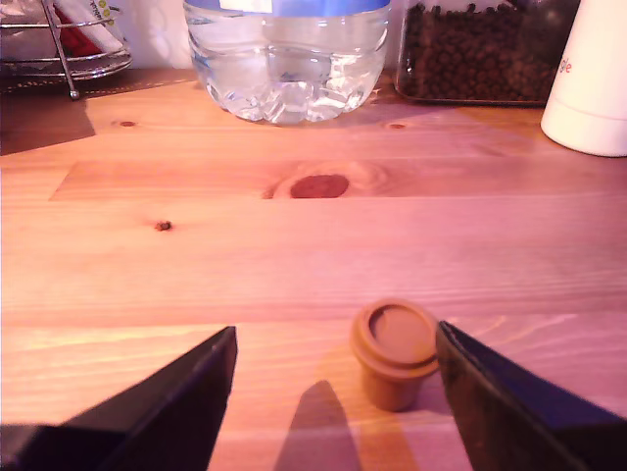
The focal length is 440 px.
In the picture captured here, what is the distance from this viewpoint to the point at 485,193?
26.3cm

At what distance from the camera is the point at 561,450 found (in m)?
0.073

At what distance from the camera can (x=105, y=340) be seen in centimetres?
17.6

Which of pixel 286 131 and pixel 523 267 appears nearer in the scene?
pixel 523 267

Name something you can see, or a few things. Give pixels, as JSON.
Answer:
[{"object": "wire rack", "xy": [61, 42]}]

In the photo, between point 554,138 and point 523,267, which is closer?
point 523,267

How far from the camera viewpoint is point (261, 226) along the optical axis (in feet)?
0.779

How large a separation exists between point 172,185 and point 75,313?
106mm

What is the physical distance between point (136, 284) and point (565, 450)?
17.7 centimetres

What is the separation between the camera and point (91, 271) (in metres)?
0.209

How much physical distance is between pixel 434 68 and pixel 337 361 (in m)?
0.278

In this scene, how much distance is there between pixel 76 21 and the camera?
374 millimetres

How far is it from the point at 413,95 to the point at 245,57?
0.471ft

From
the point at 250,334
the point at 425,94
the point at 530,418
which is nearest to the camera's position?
the point at 530,418

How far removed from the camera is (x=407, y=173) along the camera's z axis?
0.284 m

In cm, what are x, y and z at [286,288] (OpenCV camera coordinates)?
(-1.1, 2.4, 19.9)

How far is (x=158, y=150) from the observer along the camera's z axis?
0.309 meters

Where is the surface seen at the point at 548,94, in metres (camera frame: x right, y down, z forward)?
(0.188, -0.112, 0.356)
